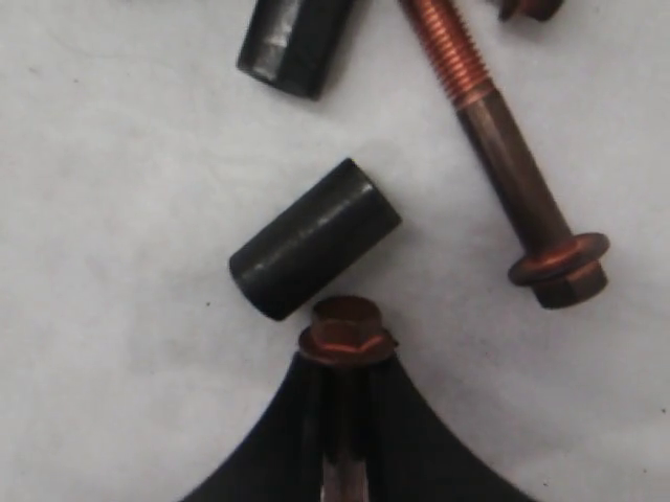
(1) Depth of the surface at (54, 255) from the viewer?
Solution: 12 cm
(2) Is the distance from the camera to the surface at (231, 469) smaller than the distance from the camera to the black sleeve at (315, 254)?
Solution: yes
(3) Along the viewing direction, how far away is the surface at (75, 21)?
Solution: 11 cm
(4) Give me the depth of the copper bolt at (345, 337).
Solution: 10 cm
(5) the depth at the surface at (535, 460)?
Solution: 12 cm
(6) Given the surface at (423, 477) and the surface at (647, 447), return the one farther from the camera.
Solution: the surface at (647, 447)
